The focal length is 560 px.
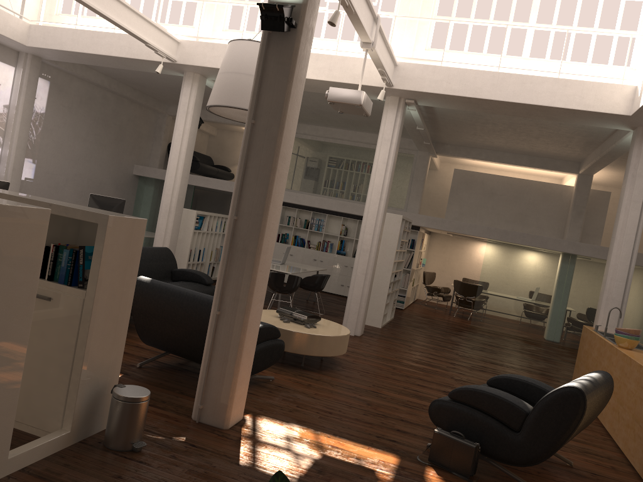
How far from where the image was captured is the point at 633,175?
10240 mm

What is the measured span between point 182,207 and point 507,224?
1005 centimetres

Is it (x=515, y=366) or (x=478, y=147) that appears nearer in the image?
(x=515, y=366)

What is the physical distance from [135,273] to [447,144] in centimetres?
1402

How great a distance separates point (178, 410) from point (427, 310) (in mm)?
13421

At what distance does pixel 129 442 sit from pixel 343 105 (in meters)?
5.68

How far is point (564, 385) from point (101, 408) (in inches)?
165

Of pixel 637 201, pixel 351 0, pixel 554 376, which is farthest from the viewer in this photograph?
pixel 554 376

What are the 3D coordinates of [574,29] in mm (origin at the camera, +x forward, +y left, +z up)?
(9934, -4520, 3770)

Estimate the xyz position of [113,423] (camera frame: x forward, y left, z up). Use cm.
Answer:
(461, 172, -151)

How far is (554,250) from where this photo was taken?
15656 mm

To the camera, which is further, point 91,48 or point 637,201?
point 91,48

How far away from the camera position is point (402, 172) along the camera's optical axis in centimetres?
1793

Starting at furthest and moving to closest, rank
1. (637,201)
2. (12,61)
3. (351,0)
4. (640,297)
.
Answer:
(640,297) > (12,61) > (637,201) > (351,0)

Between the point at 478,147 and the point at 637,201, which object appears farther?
the point at 478,147

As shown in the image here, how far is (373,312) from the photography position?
518 inches

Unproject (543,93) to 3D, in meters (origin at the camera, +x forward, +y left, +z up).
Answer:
(9.99, -3.98, 2.64)

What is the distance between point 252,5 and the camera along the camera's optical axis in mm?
11658

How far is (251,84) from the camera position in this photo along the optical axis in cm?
849

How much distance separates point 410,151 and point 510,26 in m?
7.62

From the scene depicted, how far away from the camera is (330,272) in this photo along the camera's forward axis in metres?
17.8

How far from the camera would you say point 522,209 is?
17.3 meters

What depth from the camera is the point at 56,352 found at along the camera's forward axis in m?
4.56
